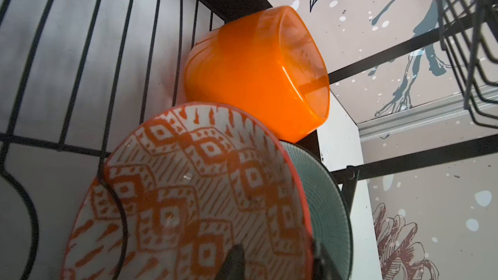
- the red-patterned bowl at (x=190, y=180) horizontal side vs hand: Left
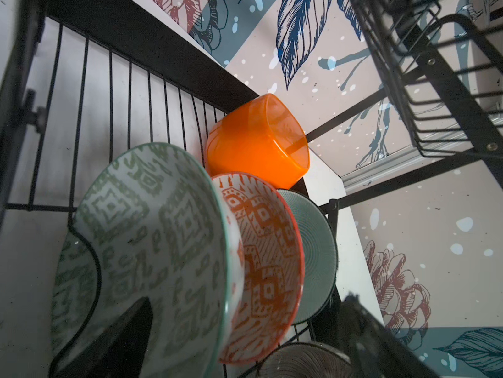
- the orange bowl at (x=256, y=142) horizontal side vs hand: Right
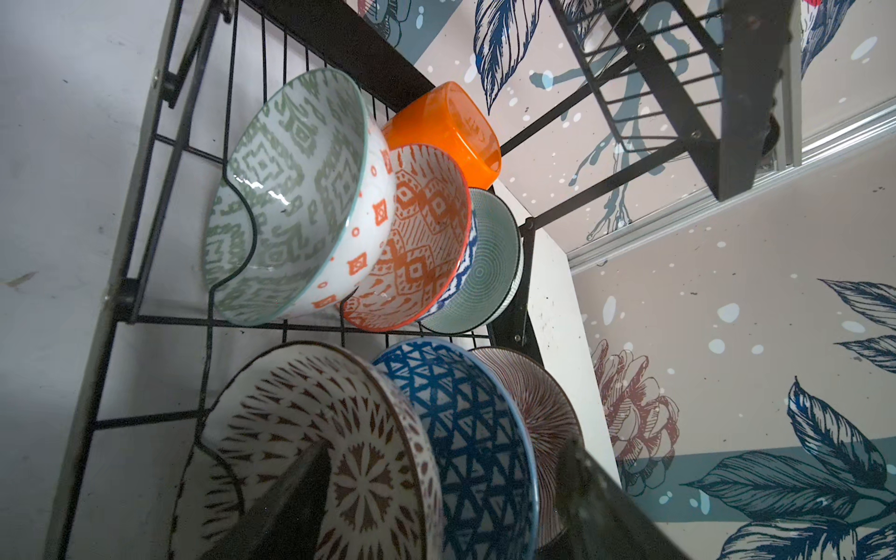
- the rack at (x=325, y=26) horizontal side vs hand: Left
